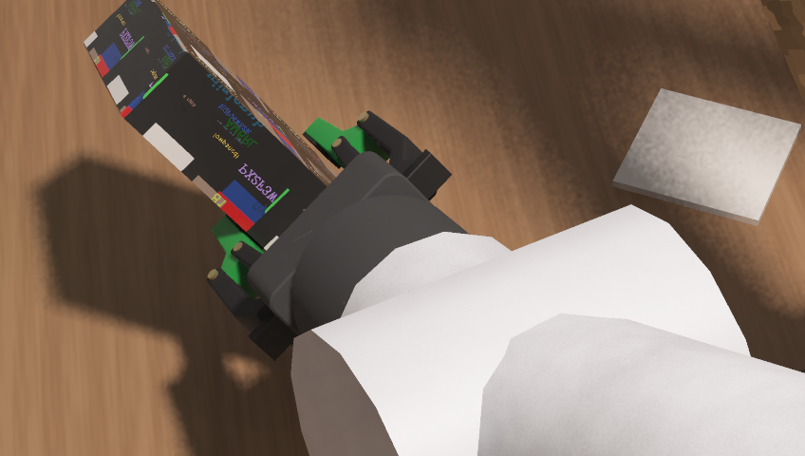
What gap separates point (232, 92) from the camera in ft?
2.876

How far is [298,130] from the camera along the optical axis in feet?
3.595

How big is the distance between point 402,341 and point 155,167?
446 millimetres

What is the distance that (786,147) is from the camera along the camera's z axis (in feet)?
3.519

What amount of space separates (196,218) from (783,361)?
0.287m

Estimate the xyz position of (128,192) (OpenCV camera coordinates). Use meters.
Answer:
(-0.134, -0.017, 1.067)

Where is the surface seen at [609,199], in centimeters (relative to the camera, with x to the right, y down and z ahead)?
(10.0, -1.4, 105.5)

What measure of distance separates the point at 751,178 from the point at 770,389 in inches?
20.27

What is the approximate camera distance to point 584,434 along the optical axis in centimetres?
58.8

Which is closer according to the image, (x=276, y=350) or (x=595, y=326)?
(x=595, y=326)

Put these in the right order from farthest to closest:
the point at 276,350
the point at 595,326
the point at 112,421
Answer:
the point at 112,421, the point at 276,350, the point at 595,326

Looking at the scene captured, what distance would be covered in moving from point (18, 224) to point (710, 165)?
0.336 meters

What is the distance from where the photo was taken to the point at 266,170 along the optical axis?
0.885m

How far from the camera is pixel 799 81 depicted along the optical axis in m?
2.278

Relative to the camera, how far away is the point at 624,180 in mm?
1059

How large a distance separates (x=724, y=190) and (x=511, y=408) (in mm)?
449

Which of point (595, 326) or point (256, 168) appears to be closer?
point (595, 326)

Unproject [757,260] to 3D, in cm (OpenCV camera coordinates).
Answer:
(16.6, 1.5, 102.4)

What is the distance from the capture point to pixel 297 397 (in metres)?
0.717

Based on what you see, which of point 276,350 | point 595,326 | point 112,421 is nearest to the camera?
point 595,326

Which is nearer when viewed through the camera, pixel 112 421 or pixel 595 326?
pixel 595 326

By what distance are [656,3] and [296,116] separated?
20.6 centimetres

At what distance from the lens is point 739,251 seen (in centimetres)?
102.9
